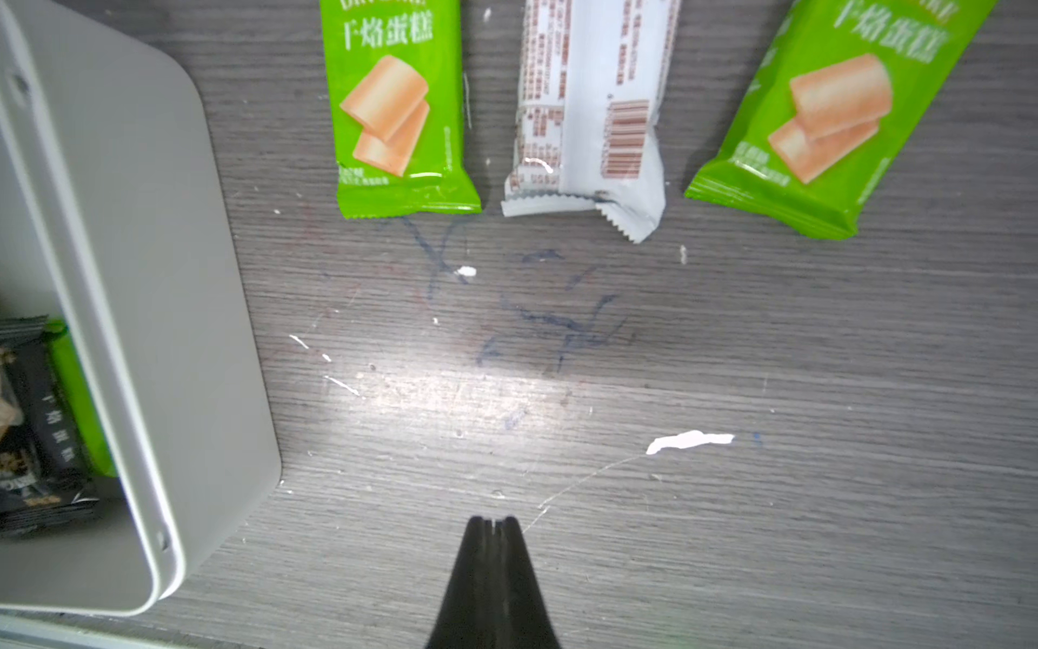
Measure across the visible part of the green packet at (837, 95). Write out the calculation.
Actual span ~ 4.6 cm
Opposite edges: (766, 52), (907, 138)
Span in the image = sqrt((907 - 766)**2 + (138 - 52)**2) = 165 px
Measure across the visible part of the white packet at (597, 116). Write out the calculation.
Actual span ~ 4.3 cm
Opposite edges: (518, 110), (656, 121)
Span in the image = sqrt((656 - 518)**2 + (121 - 110)**2) = 138 px
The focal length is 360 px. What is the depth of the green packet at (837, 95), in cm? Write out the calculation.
Depth = focal length * actual span / span in the image = 360 * 4.6 / 165 = 10.0 cm
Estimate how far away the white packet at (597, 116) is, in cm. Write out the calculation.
Depth = focal length * actual span / span in the image = 360 * 4.3 / 138 = 11.2 cm
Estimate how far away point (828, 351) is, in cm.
13.5
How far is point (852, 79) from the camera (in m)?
0.103
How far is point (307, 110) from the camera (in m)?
0.135
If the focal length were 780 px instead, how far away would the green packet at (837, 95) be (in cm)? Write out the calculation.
Depth = focal length * actual span / span in the image = 780 * 4.6 / 165 = 21.7 cm
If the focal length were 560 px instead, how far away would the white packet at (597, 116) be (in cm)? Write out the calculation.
Depth = focal length * actual span / span in the image = 560 * 4.3 / 138 = 17.4 cm
